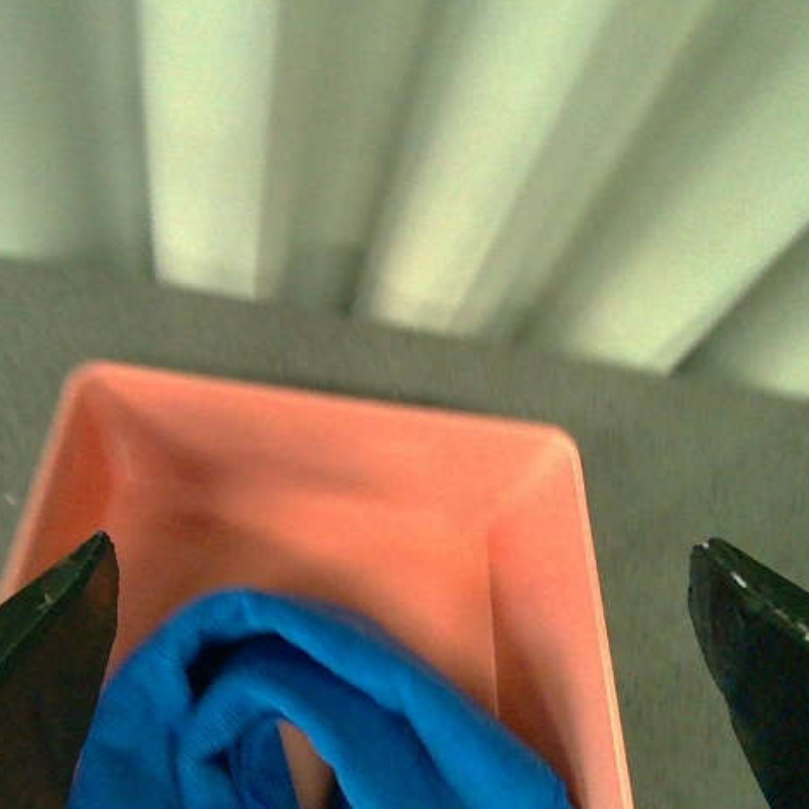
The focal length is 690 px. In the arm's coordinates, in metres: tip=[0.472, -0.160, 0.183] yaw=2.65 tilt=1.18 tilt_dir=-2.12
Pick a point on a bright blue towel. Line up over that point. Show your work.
Bright blue towel: pixel (301, 704)
Spot straight below the gripper: (264, 790)
Error right in the picture ≈ 0.009 m
Error up in the picture ≈ 0.025 m
Picture right, in the arm's axes = (cos(yaw), sin(yaw)) = (cos(2.65), sin(2.65)) = (-0.882, 0.472)
Picture up, in the arm's axes = (-sin(yaw), cos(yaw)) = (-0.472, -0.882)
Move = error right × picture right + error up × picture up = 0.009 × (-0.882, 0.472) + 0.025 × (-0.472, -0.882) = (-0.020, -0.018) m
Goal = tip + move = (0.472, -0.160) + (-0.020, -0.018) = (0.452, -0.178) m
Distance to move = √((-0.020)² + (-0.018)²) = 0.027 m
Already lined up (within 0.02 m)? 0.027 ≥ 0.02, so no
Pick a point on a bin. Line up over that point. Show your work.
Bin: pixel (353, 481)
Spot straight below the gripper: (264, 790)
Error right in the picture ≈ 0.040 m
Error up in the picture ≈ 0.162 m
Picture right, in the arm's axes = (cos(yaw), sin(yaw)) = (cos(2.65), sin(2.65)) = (-0.882, 0.472)
Picture up, in the arm's axes = (-sin(yaw), cos(yaw)) = (-0.472, -0.882)
Move = error right × picture right + error up × picture up = 0.040 × (-0.882, 0.472) + 0.162 × (-0.472, -0.882) = (-0.112, -0.124) m
Goal = tip + move = (0.472, -0.160) + (-0.112, -0.124) = (0.360, -0.284) m
Distance to move = √((-0.112)² + (-0.124)²) = 0.167 m
Already lined up (within 0.02 m)? 0.167 ≥ 0.02, so no
